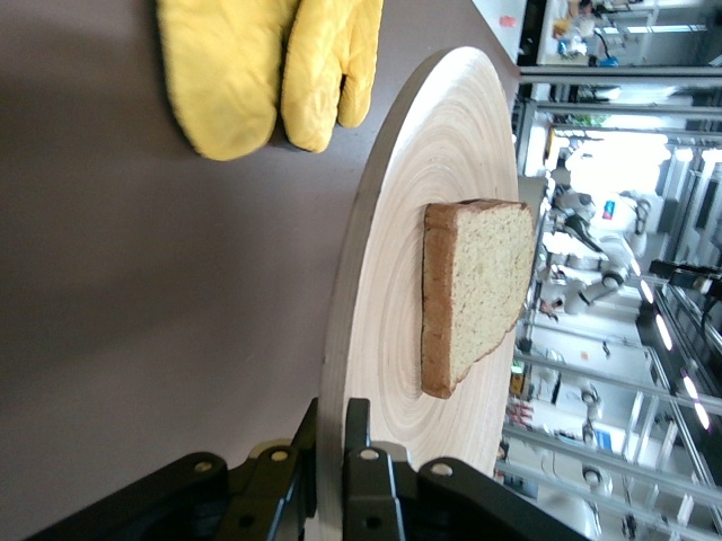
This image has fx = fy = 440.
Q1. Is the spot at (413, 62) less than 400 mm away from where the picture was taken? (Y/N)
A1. N.

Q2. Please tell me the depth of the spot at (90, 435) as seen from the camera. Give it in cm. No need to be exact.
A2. The camera is 24 cm from the spot at (90, 435).

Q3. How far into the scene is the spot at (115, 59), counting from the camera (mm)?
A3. Roughly 213 mm from the viewpoint.

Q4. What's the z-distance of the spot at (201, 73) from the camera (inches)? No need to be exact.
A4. I'd say 10 in.

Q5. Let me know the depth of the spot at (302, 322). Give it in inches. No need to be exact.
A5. 17 in.

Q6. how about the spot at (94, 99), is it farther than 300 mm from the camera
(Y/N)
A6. N.

